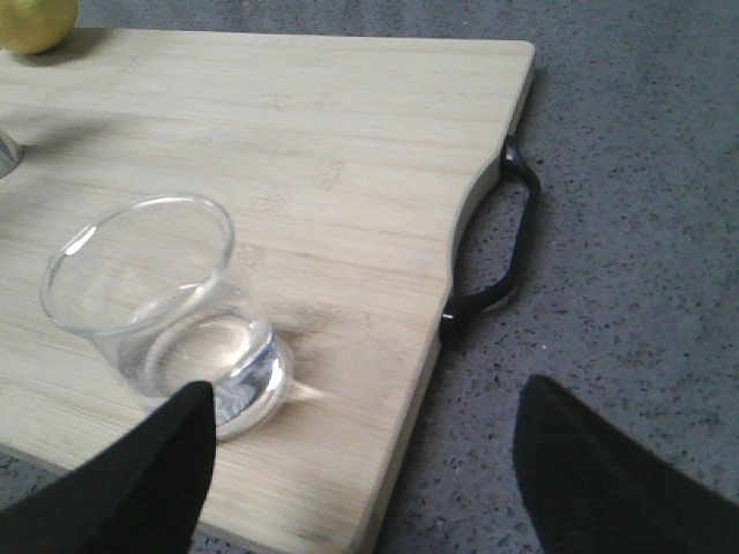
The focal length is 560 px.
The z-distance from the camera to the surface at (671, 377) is 7.2 inches.
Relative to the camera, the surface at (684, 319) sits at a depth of 7.8 inches.
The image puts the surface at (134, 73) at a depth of 13.9 inches.
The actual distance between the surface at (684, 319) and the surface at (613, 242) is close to 1.6 inches.
